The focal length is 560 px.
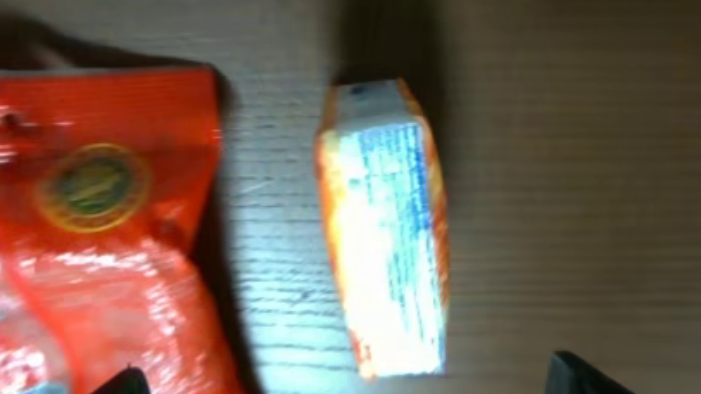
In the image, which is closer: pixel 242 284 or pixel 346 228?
pixel 346 228

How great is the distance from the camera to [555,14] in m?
0.173

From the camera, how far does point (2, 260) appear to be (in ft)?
0.487

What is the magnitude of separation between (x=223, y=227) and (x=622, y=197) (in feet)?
0.455

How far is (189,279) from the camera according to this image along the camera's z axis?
0.161 m

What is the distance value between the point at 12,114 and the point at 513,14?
149 mm

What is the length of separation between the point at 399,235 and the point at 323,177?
0.024m

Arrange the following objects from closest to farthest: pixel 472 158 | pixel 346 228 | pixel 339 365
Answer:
pixel 346 228, pixel 472 158, pixel 339 365

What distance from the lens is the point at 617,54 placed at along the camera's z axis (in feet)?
0.583

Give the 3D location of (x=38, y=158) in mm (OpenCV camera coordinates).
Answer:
(-89, -11, 156)

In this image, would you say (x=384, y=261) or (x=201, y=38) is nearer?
(x=384, y=261)

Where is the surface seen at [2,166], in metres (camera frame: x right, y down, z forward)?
(-0.098, -0.008, 0.154)

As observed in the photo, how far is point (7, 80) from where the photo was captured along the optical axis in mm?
152

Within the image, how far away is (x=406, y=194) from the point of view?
13.6 cm

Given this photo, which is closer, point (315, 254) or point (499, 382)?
point (315, 254)

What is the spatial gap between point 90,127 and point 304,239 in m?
0.078

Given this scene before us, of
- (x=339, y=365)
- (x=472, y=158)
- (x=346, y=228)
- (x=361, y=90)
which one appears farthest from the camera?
(x=339, y=365)

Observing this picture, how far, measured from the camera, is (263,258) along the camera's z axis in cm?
19.9

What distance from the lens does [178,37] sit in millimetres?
170

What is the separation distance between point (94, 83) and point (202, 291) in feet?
0.227

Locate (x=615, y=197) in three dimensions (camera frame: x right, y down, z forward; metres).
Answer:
(0.092, 0.000, 0.196)

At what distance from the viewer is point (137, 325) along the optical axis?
16.6cm

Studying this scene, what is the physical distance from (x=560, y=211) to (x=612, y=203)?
1.8 cm
